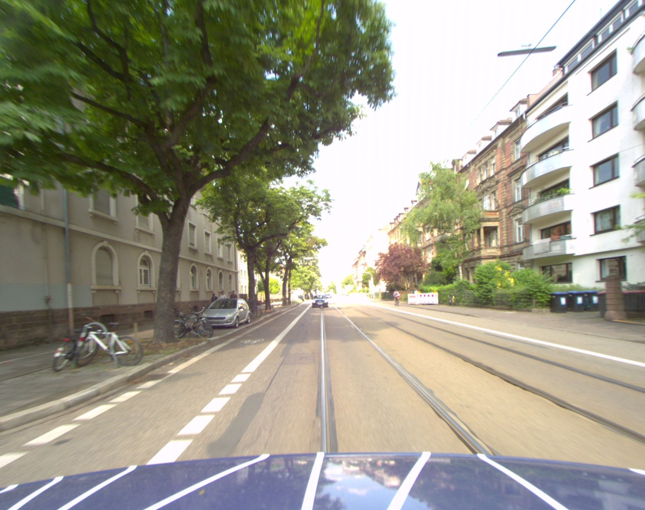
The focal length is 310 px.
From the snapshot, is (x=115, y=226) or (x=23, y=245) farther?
(x=115, y=226)

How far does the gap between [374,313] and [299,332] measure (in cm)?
915

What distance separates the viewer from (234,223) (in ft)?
69.5

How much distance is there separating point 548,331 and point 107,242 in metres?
17.7

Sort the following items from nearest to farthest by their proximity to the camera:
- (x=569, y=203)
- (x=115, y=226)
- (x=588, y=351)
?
(x=588, y=351) → (x=115, y=226) → (x=569, y=203)

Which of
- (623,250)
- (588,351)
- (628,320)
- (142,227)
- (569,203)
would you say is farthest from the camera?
(569,203)

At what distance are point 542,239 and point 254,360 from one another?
25.4 meters

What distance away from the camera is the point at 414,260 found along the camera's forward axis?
1756 inches

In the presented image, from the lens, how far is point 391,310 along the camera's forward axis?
24827 mm

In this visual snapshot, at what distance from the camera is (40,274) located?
395 inches

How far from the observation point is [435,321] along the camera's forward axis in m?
14.9

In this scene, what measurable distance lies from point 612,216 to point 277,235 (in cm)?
2180

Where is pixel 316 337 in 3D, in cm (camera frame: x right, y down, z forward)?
(-21, 313, 1152)

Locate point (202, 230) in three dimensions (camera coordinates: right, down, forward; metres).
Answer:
(-9.20, -1.73, 24.35)

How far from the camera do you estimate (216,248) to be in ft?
89.4

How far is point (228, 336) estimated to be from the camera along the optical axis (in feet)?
42.4

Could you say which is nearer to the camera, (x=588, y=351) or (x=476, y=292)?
(x=588, y=351)

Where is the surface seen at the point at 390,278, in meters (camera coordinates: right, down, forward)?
(9.94, 3.58, 45.63)

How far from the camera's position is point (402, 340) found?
31.8ft

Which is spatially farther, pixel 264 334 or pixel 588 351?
pixel 264 334

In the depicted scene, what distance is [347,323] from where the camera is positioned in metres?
15.6

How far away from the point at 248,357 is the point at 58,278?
7666mm

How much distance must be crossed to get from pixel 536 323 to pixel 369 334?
787 centimetres
